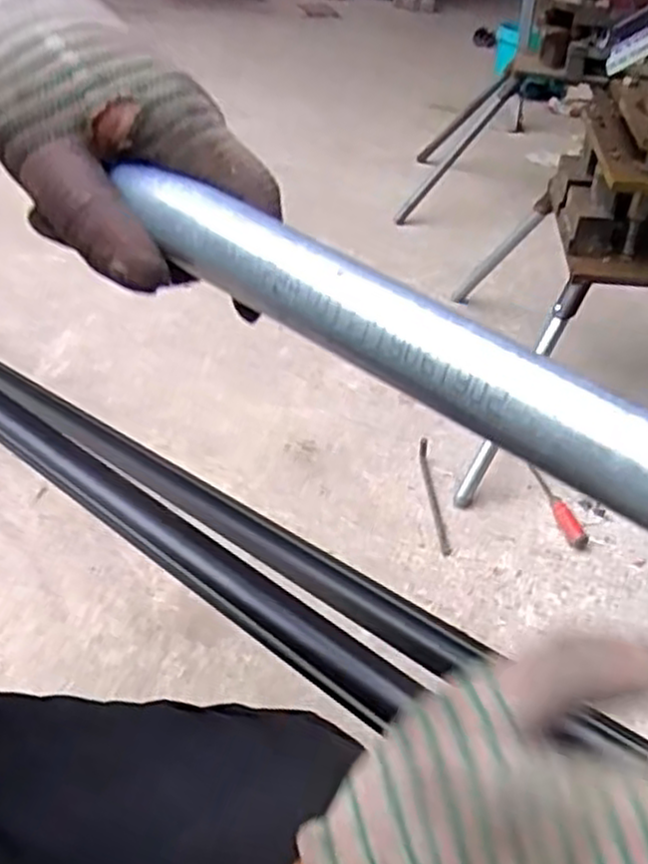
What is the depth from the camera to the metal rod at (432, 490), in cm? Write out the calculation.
Edges: (420, 438), (446, 557)
Actual span across the view ≈ 18.5 cm
Span in the image = √((446 − 420)² + (557 − 438)²) = 122 px
Focal length ≈ 750 px
Depth = focal length × actual span / span in the image = 750 × 18.5 / 122 = 113.7 cm
